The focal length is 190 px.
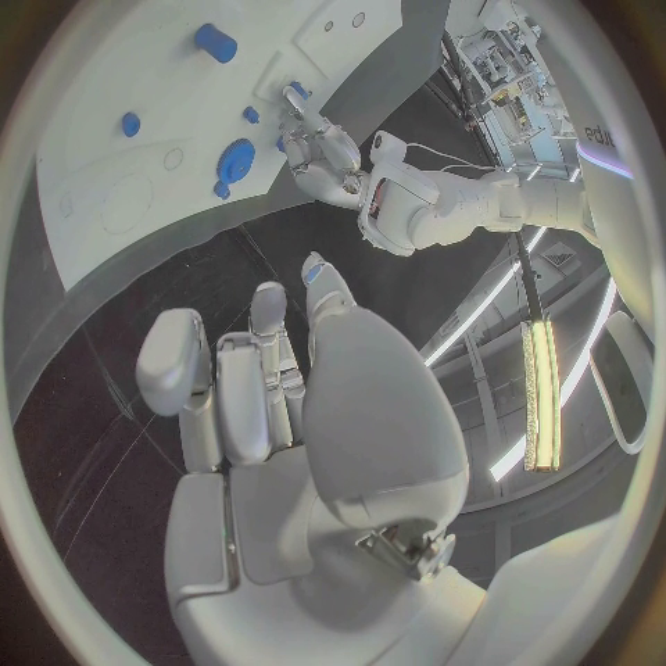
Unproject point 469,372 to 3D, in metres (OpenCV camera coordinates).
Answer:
(2.128, 0.475, 2.281)

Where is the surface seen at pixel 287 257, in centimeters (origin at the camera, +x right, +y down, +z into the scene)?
(-22.5, -35.3, 105.1)

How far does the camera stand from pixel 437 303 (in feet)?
3.844

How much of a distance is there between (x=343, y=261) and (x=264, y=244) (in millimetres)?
471

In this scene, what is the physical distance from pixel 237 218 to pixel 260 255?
67.5 cm

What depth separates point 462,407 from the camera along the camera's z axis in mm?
2317

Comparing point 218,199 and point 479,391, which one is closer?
point 218,199

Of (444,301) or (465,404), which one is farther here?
(465,404)

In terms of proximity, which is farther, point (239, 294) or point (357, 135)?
point (239, 294)

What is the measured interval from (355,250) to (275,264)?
479 mm

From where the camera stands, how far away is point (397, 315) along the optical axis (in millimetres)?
1191

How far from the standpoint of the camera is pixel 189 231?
24.9cm

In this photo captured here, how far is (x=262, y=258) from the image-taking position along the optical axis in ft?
3.346

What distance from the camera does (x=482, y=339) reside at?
2.490 m

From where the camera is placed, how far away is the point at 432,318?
1.207 m

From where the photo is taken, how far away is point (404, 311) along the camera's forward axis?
1.182m

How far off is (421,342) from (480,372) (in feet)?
5.349

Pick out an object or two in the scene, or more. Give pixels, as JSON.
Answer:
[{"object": "board", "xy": [113, 71]}]
